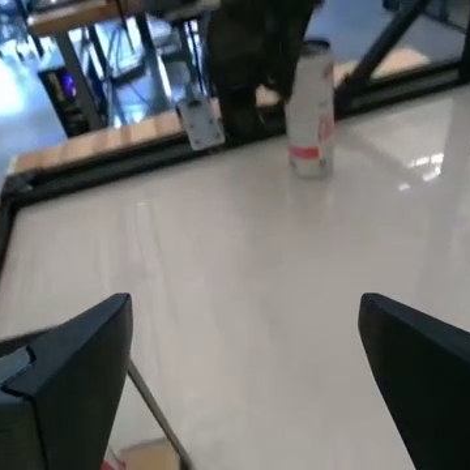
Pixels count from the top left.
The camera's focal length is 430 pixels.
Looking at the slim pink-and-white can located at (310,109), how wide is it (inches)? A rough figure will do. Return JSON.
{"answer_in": 2}
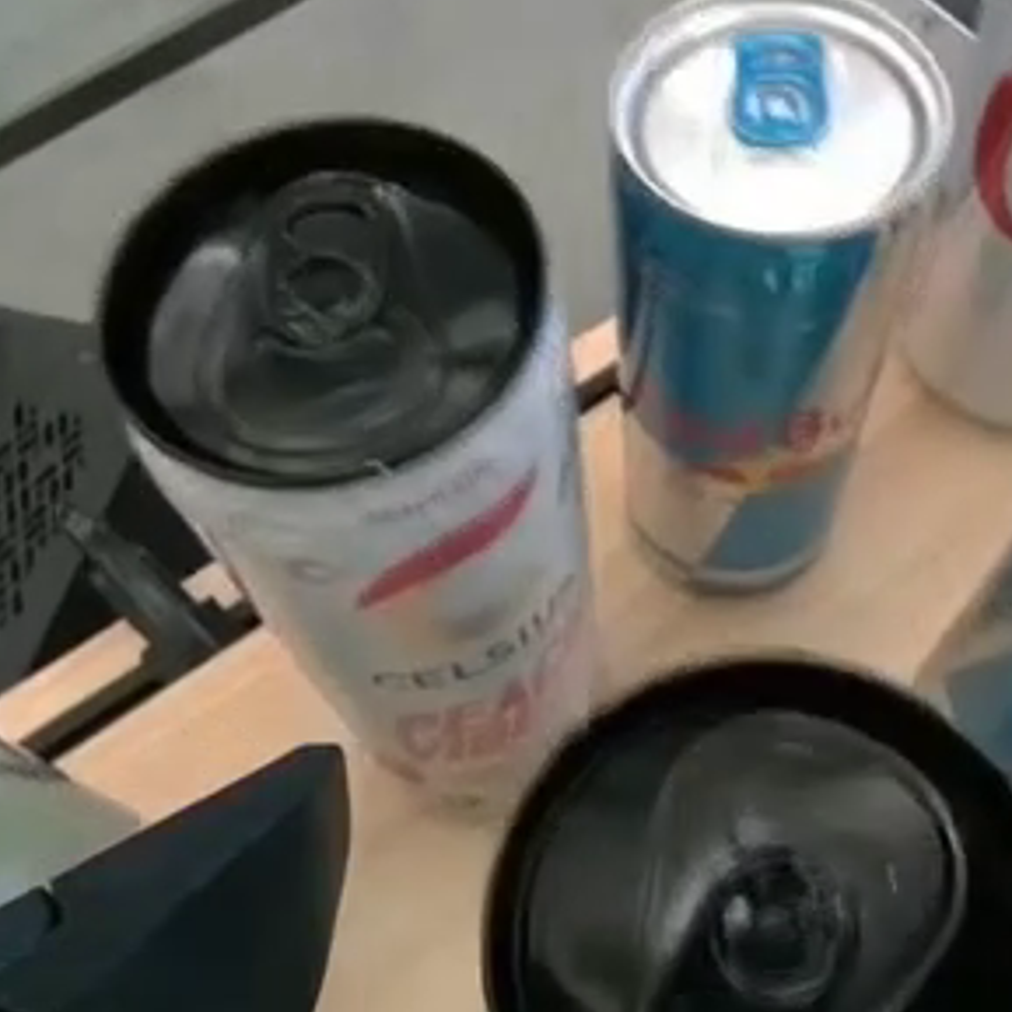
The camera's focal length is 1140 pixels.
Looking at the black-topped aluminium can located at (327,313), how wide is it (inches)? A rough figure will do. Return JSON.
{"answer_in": 2}
